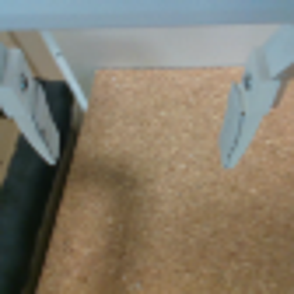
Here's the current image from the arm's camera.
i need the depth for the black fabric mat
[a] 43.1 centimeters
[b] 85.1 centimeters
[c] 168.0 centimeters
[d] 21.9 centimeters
d

